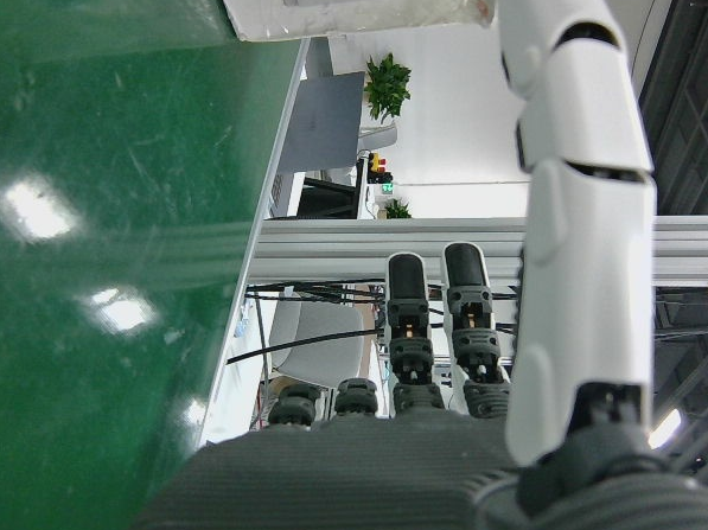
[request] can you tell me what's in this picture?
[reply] a black and white robot hand with its fingers stretched out beside a shiny green surface, with a metal beam, cables, a chair and some green plants in the background.
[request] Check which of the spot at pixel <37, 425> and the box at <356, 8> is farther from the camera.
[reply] The box at <356, 8>
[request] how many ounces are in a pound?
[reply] 16 ounces
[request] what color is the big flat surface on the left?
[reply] it's a shiny green surface with bright light reflections on it.
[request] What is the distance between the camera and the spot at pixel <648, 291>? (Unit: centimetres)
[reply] 7.2 centimeters
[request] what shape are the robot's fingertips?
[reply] they're long with rounded ends.
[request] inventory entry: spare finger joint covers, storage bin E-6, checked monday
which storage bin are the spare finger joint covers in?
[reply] they're in bin E-6.
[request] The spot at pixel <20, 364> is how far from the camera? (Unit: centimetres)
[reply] 15.4 centimeters
